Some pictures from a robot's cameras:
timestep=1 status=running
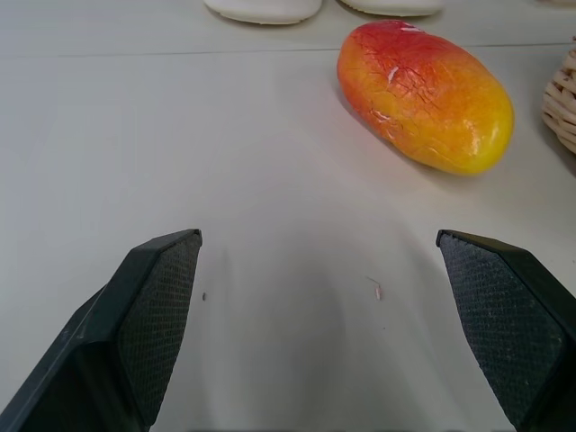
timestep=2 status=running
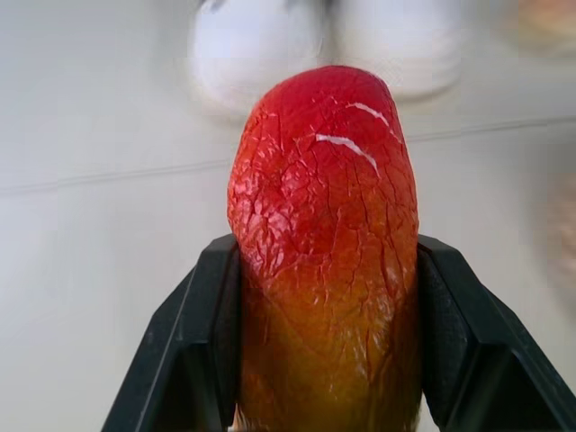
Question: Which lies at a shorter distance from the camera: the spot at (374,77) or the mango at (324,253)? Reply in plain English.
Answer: It's the mango at (324,253).

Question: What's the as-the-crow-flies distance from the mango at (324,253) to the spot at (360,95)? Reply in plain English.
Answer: Close to 0.041 m.

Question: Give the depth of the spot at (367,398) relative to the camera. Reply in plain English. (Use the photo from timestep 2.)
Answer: I'd estimate 0.064 m.

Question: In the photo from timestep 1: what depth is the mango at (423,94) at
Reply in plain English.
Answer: The camera is 0.157 m from the mango at (423,94).

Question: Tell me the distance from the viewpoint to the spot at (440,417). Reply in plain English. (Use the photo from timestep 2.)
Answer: Maybe 0.065 m.

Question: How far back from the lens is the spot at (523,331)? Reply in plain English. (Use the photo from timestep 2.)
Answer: Estimated at 0.061 m.

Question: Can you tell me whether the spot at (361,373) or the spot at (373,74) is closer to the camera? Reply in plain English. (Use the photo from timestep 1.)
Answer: The spot at (361,373) sits closer.

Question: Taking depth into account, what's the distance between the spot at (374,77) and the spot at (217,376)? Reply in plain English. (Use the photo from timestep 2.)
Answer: Just about 0.080 m.

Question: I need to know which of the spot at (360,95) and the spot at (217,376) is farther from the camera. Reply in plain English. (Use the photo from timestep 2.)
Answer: The spot at (360,95) is further away.

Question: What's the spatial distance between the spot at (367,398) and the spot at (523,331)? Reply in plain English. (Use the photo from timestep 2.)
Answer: Straight line: 0.030 m.

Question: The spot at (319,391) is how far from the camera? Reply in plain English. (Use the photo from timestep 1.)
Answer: Roughly 0.104 m from the viewpoint.

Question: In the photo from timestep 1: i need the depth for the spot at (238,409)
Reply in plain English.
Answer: It's roughly 0.099 m from the lens.

